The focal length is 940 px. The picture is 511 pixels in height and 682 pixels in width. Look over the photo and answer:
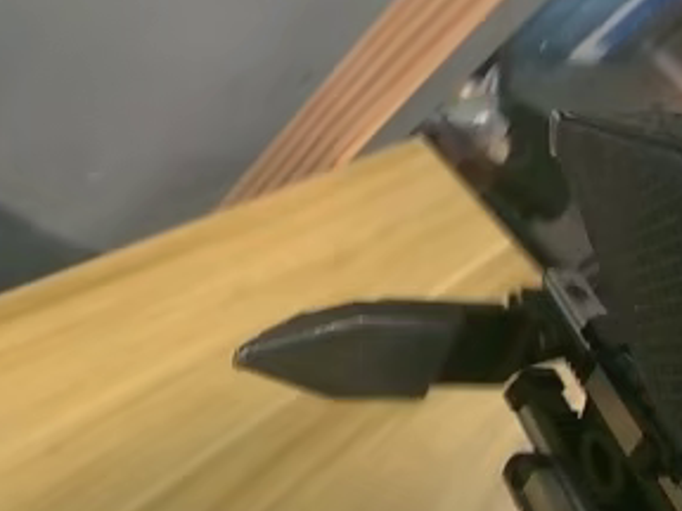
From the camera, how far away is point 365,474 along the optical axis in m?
0.474

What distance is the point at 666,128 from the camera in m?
0.096

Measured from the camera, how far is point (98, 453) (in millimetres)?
375

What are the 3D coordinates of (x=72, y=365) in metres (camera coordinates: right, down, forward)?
(-0.111, 0.046, 0.388)

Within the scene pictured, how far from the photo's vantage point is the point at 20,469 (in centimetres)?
34.7

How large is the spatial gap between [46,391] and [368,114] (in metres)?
0.263

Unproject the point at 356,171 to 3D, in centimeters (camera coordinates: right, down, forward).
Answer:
(1.0, -5.8, 64.9)

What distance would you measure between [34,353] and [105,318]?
0.044 metres

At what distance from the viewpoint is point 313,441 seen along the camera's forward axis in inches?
18.19

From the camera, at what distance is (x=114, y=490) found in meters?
0.372

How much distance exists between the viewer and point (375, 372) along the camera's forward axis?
239 millimetres

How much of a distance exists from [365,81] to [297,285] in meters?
0.126

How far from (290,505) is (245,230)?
158 millimetres

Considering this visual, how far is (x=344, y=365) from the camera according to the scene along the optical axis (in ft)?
0.774

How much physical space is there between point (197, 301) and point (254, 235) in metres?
0.077

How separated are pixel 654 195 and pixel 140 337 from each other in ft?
1.152

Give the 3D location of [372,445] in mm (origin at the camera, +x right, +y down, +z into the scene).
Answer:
(15, 93, 488)

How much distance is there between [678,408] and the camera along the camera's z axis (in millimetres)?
96
